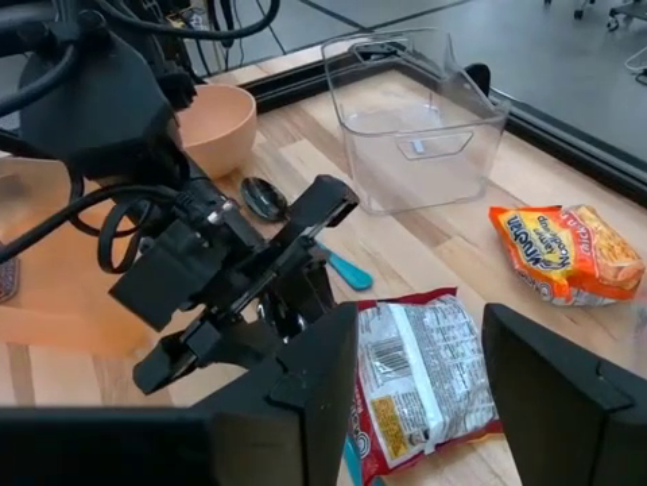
Q: Would moving the gripper ahead by 0.25 m carry its fingertips past the Maruchan ramen packet at pixel (423,402)? (yes/no)
A: Yes.
Q: Toward which side of the frame must the Maruchan ramen packet at pixel (423,402) be moved to get to the orange ramen packet at pixel (576,261)? Say left or right.
A: Right.
Q: When the orange ramen packet at pixel (576,261) is moved to the Maruchan ramen packet at pixel (423,402), is the motion up or down in the image?
A: Down.
